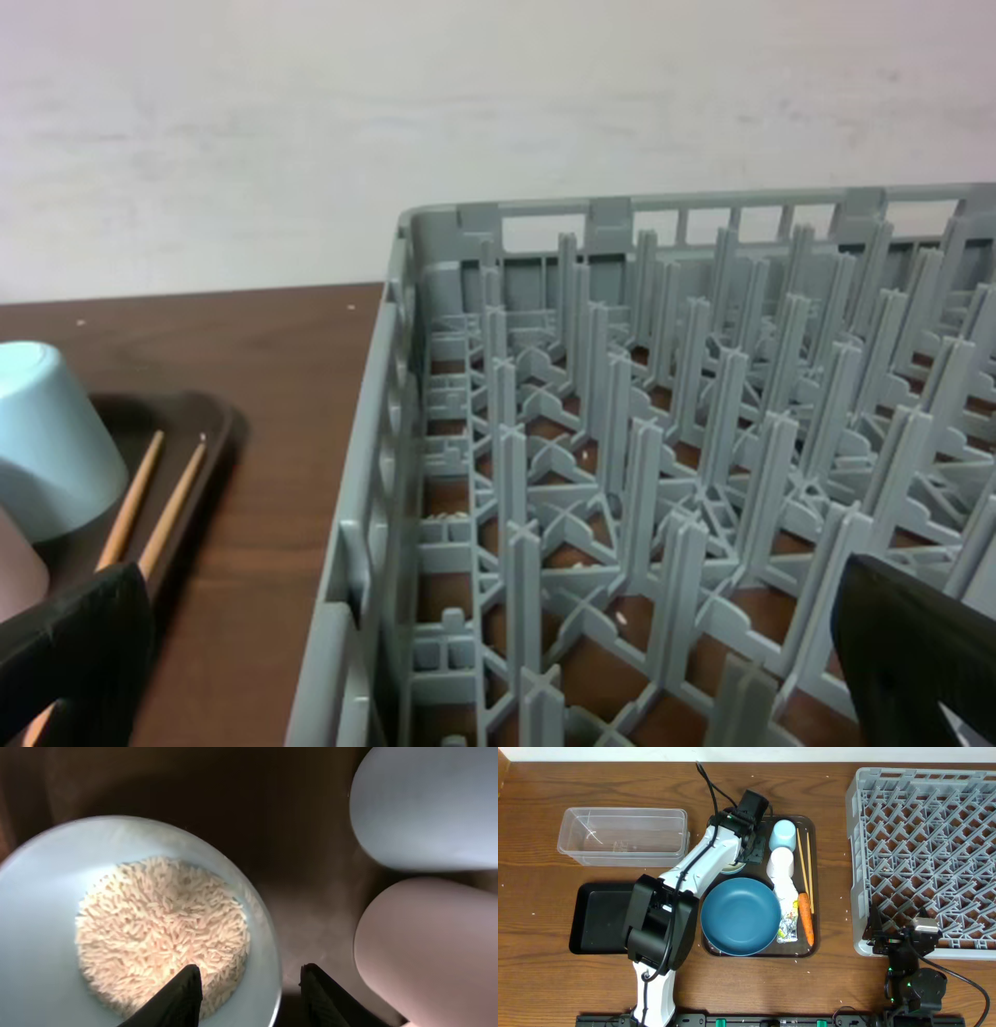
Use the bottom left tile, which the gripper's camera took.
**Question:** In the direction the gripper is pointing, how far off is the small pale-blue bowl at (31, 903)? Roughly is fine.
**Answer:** 23mm

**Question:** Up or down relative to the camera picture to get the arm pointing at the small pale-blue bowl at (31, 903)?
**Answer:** Up

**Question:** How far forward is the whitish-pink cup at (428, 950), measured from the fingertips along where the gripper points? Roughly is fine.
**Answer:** 6mm

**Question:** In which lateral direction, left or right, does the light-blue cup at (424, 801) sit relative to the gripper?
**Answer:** Right

